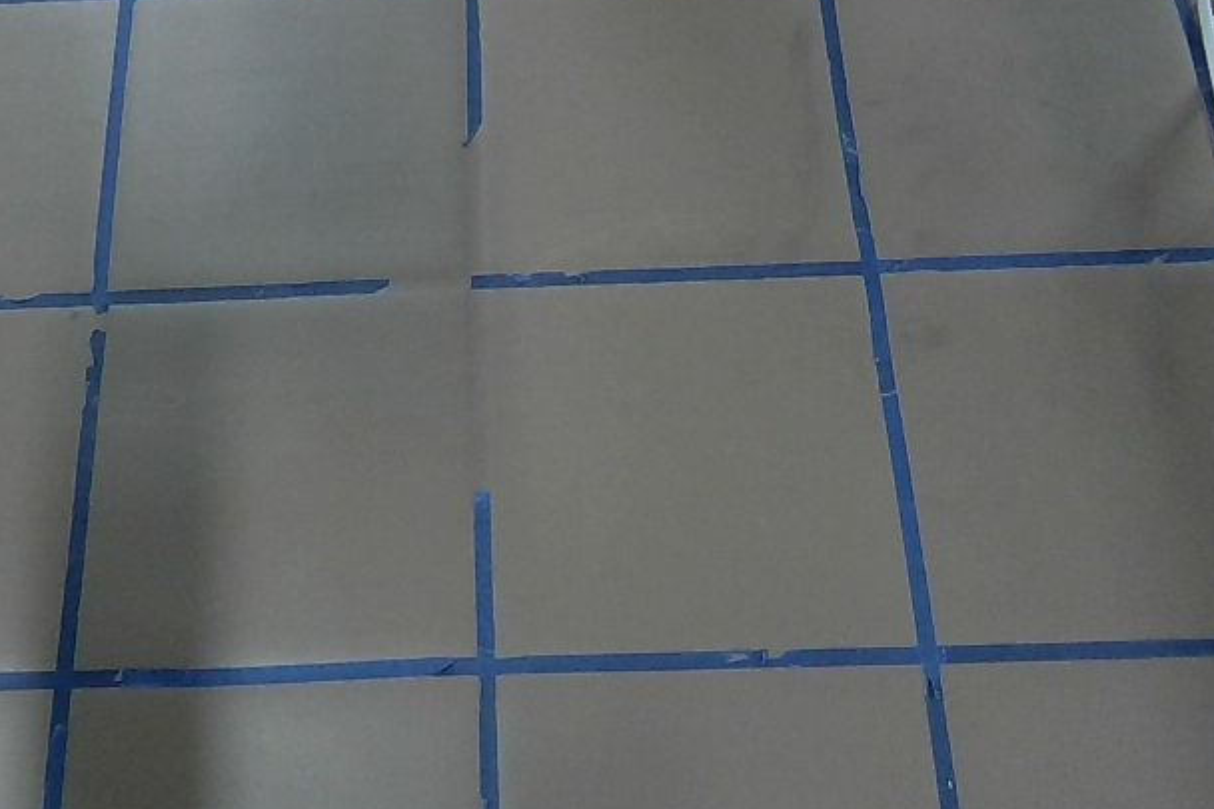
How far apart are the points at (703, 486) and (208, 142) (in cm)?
39.7
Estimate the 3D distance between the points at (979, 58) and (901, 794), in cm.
47.9
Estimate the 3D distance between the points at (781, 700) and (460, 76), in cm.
45.0
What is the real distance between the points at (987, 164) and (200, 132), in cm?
51.8
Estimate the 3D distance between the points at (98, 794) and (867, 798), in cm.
41.7
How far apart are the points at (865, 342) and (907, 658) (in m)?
0.191
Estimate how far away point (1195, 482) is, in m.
0.807
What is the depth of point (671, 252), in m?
0.888
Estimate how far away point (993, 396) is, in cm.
83.5
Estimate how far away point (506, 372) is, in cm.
86.0
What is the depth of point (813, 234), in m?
0.886
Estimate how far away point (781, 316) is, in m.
0.863
